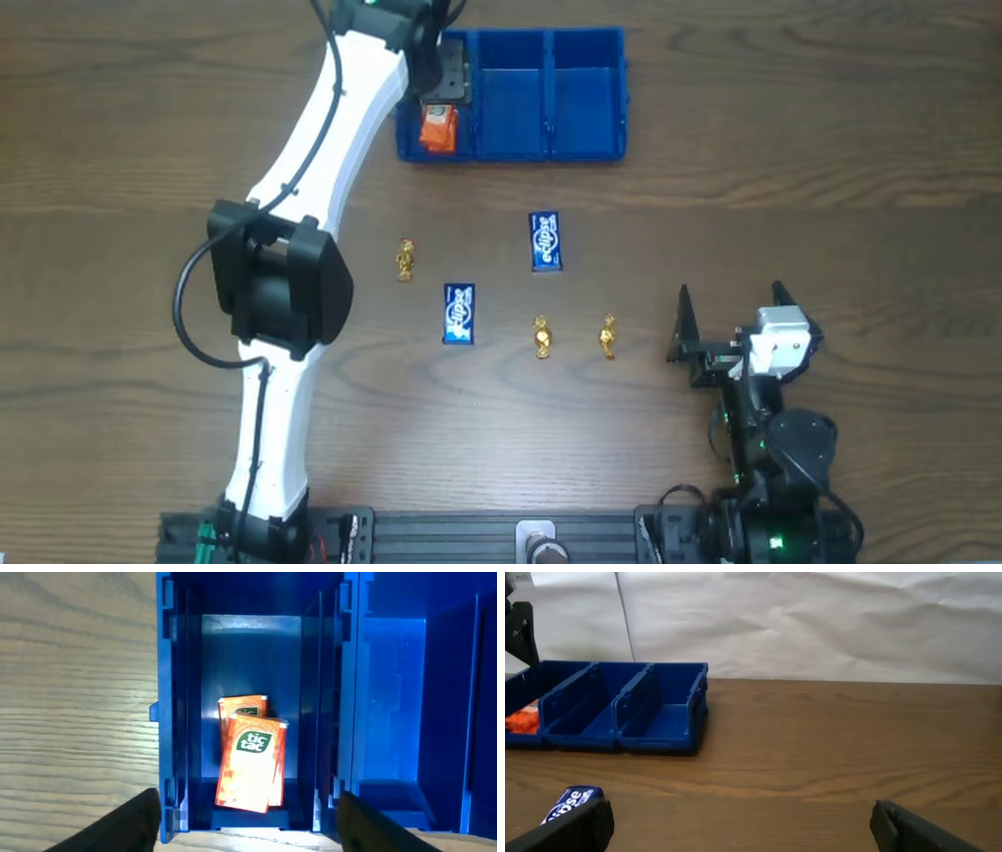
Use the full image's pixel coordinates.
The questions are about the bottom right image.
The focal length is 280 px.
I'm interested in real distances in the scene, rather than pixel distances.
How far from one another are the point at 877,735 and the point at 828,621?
9.64 inches

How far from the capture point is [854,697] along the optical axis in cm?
54.9

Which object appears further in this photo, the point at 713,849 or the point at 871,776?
the point at 871,776

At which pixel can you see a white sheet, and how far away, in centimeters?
(815,618), 54.9 centimeters

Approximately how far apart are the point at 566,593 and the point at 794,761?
1.785 ft

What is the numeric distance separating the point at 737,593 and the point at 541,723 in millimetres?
386

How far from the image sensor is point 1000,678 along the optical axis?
0.600m

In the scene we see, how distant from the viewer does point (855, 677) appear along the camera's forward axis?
23.88 inches

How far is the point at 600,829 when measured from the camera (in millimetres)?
88

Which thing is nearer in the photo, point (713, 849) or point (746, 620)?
point (713, 849)

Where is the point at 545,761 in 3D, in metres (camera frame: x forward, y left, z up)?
(0.370, 0.285, -0.067)

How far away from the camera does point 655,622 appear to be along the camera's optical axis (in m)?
0.560

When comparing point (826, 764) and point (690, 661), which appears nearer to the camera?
point (826, 764)

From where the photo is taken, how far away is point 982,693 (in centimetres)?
57.6

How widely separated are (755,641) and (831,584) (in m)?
0.174

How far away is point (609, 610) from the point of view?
1.808 ft

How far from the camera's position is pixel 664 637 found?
0.576m

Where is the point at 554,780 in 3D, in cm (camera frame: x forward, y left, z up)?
(33.8, 24.9, -8.6)
